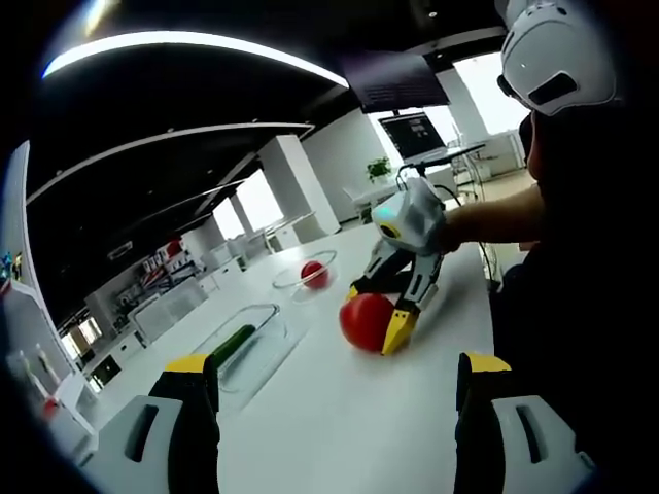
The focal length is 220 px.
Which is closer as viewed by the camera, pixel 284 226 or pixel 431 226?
pixel 431 226

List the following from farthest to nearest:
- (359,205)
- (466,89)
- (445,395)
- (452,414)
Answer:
1. (466,89)
2. (359,205)
3. (445,395)
4. (452,414)

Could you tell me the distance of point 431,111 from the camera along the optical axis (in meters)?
3.491

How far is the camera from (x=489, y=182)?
3458 millimetres

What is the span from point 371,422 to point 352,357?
4.09 inches

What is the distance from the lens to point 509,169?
3188 mm

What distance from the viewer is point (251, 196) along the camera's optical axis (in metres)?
5.671

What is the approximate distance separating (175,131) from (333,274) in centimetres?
306.5

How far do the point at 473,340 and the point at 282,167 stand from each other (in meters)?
4.499

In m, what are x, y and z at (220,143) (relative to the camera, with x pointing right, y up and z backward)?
(-2.179, 2.002, -3.300)

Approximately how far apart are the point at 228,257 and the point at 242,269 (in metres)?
0.241

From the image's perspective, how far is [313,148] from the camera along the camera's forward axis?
511.7cm

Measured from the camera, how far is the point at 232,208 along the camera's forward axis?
5.761 metres

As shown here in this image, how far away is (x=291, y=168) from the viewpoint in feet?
13.206

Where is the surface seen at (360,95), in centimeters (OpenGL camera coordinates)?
(9.5, 61.7, -70.1)

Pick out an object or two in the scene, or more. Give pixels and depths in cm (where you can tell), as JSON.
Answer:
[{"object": "bowl", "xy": [305, 272]}, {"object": "rectangular container", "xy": [246, 346], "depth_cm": 38.3}]

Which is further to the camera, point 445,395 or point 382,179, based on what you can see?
point 382,179

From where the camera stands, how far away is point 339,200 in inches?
211.96
